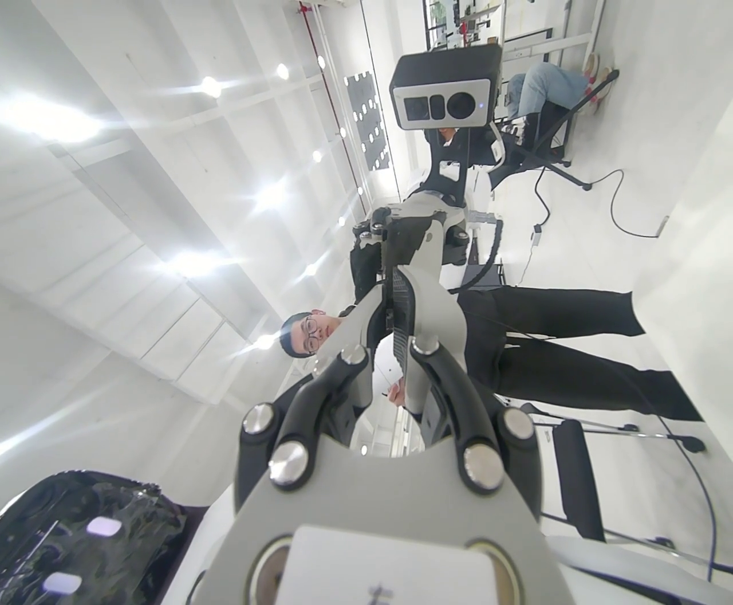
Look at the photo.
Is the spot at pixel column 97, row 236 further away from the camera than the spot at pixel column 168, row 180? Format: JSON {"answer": false}
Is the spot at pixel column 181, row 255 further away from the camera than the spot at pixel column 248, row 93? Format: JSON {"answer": false}
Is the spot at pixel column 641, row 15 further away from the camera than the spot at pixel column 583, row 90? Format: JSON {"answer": false}
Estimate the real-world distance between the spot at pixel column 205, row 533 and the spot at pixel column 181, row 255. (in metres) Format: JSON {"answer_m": 4.01}
